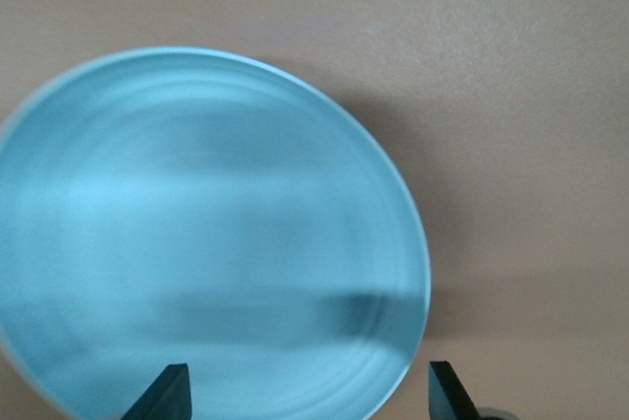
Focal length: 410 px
> Check the distance from my fingertips to the light blue plate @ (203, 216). (in centimetres)
8.7 centimetres
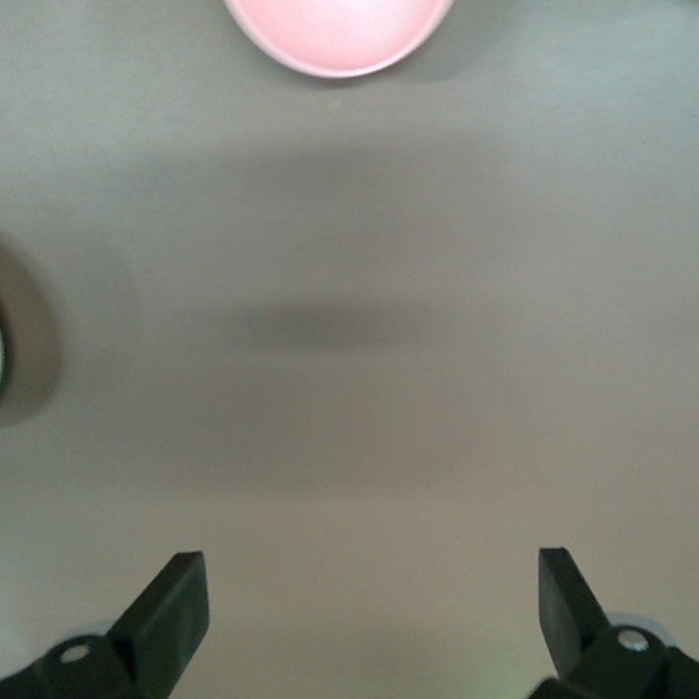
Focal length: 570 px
> Check the distance from my fingertips to the pink plate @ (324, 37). (in centimetres)
31.3 centimetres
